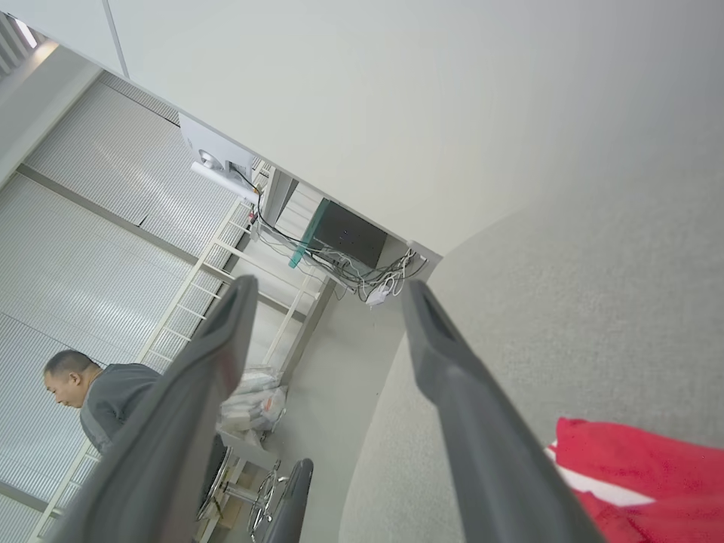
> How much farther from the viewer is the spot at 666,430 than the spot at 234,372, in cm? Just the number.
12.7
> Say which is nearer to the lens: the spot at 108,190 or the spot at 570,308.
spot at 570,308
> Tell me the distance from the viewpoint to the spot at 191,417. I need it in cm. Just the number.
6.7
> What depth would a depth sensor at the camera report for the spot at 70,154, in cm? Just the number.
283.7
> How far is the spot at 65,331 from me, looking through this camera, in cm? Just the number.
269.9
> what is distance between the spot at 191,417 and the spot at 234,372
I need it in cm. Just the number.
1.9
